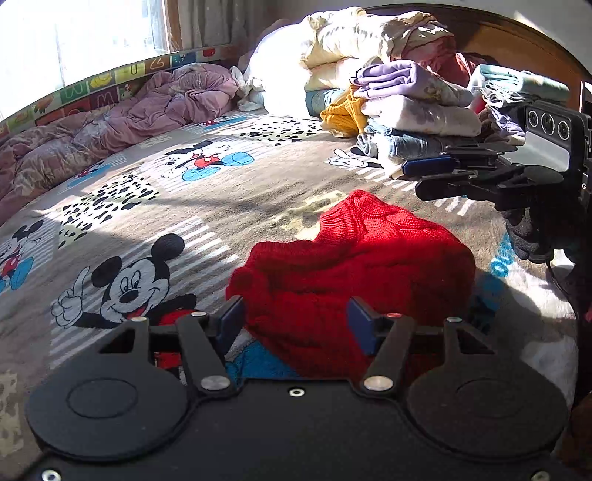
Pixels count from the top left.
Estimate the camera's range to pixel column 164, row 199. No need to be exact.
53 cm
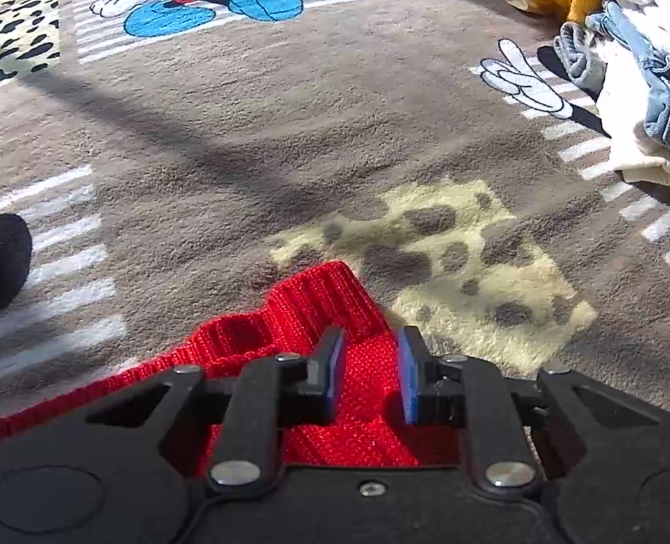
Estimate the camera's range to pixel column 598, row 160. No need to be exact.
31 cm
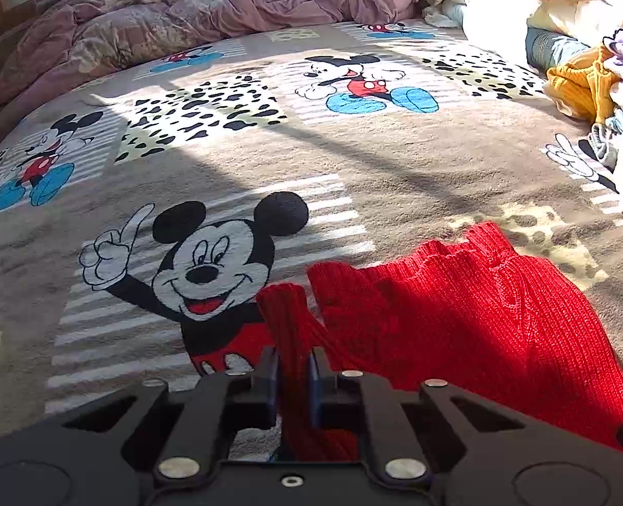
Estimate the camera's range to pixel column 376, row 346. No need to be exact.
25 cm
